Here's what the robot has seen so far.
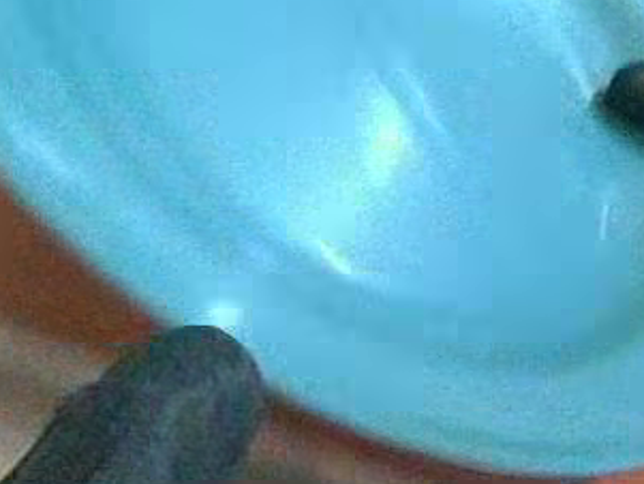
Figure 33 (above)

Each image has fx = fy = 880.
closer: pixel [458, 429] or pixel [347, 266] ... Pixel [458, 429].
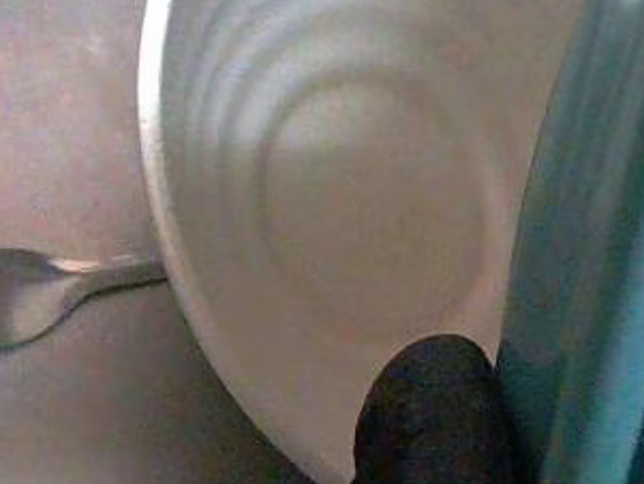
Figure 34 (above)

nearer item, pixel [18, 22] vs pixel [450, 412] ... Pixel [450, 412].
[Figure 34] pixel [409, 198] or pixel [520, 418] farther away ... Pixel [409, 198].
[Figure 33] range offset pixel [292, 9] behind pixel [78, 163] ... 7.1 centimeters.
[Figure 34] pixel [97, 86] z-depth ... 20.1 centimeters.
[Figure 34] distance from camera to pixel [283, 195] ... 19.6 centimeters.
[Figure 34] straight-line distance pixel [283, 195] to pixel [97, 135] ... 4.2 centimeters.
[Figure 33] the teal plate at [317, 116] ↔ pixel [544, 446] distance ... 9.0 centimeters.
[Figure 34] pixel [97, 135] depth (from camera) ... 19.7 centimeters.
